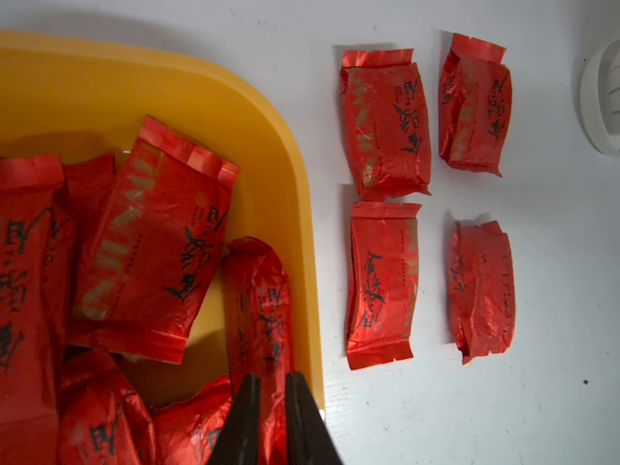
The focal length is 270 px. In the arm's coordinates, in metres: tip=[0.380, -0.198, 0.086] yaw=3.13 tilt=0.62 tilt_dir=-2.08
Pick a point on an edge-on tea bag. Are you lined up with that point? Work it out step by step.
Edge-on tea bag: at (260, 303)
Spot straight below the gripper: (266, 370)
Offset right in the image ≈ -0.001 m
Offset up in the image ≈ 0.024 m
Image right, in the arm's axes = (cos(yaw), sin(yaw)) = (cos(3.13), sin(3.13)) = (-1.000, 0.012)
Image up, in the arm's axes = (-sin(yaw), cos(yaw)) = (-0.012, -1.000)
Move = offset right × image right + offset up × image up = -0.001 × (-1.000, 0.012) + 0.024 × (-0.012, -1.000) = (0.001, -0.024) m
Target = tip + move = (0.380, -0.198) + (0.001, -0.024) = (0.381, -0.222) m
Distance to move = √(0.001² + (-0.024)²) = 0.024 m
Lined up (within 0.02 m)? 0.024 ≥ 0.02, so no
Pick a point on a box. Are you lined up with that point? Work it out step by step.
Box: at (248, 107)
Spot straight below the gripper: (266, 370)
Offset right in the image ≈ -0.008 m
Offset up in the image ≈ 0.098 m
Image right, in the arm's axes = (cos(yaw), sin(yaw)) = (cos(3.13), sin(3.13)) = (-1.000, 0.012)
Image up, in the arm's axes = (-sin(yaw), cos(yaw)) = (-0.012, -1.000)
Move = offset right × image right + offset up × image up = -0.008 × (-1.000, 0.012) + 0.098 × (-0.012, -1.000) = (0.007, -0.098) m
Target = tip + move = (0.380, -0.198) + (0.007, -0.098) = (0.387, -0.296) m
Distance to move = √(0.007² + (-0.098)²) = 0.098 m
Lined up (within 0.02 m)? 0.098 ≥ 0.02, so no
